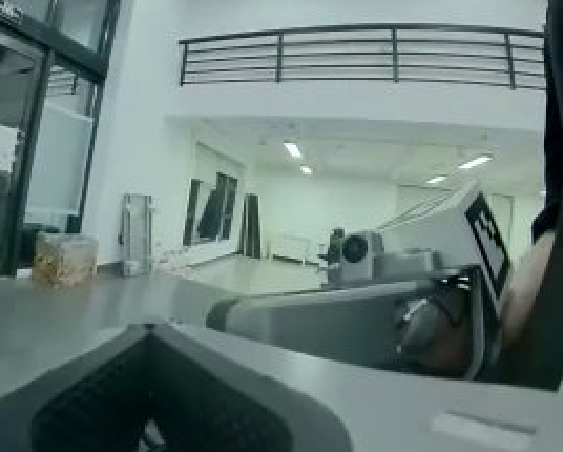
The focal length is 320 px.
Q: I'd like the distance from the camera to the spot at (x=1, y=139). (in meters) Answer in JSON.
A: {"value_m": 2.046}
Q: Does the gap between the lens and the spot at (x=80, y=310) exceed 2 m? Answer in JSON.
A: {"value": true}
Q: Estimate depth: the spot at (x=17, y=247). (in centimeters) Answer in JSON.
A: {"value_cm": 247.5}
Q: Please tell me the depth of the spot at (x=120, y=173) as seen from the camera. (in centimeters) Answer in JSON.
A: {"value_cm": 362.6}
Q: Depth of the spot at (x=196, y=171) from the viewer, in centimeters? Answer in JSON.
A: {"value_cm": 616.3}
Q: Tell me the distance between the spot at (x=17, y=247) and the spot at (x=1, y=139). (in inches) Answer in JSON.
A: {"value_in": 45.6}
